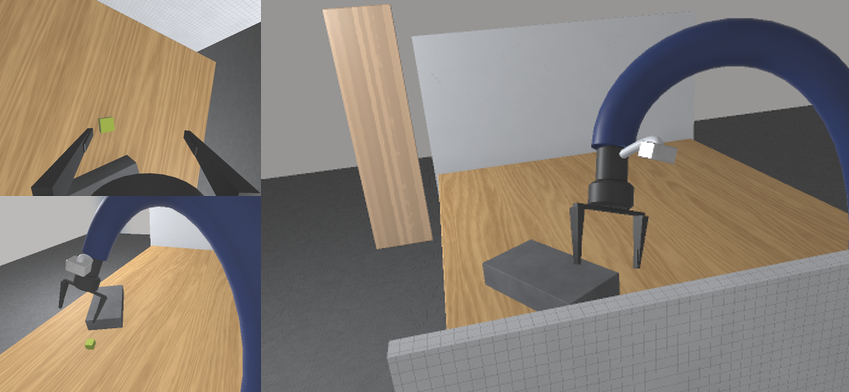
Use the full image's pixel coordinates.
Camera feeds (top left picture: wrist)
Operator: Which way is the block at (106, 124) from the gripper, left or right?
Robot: I'd say left.
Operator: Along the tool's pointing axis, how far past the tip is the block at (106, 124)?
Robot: About 9.7 centimeters.
